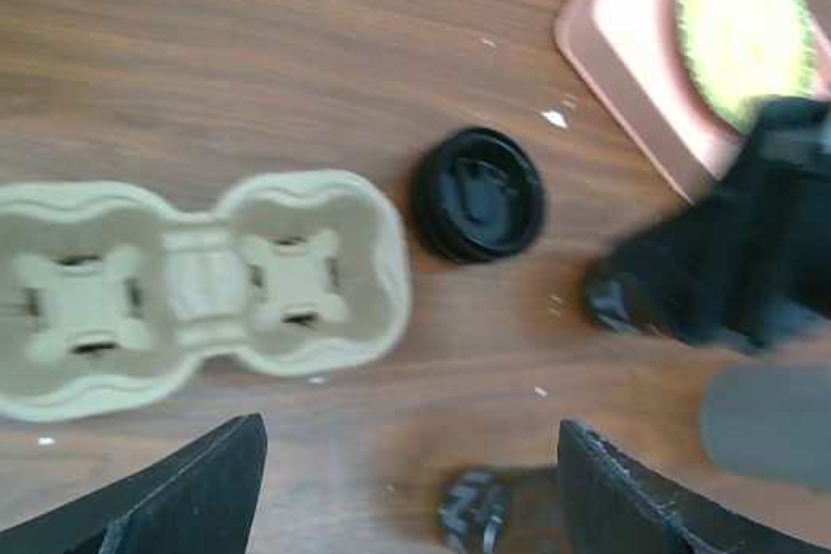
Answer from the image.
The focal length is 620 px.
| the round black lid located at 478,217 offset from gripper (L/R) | Right by 0.034 m |
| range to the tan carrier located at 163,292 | 0.300 m |
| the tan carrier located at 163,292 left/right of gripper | Left |
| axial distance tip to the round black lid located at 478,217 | 0.260 m |
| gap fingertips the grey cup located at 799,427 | 0.434 m |
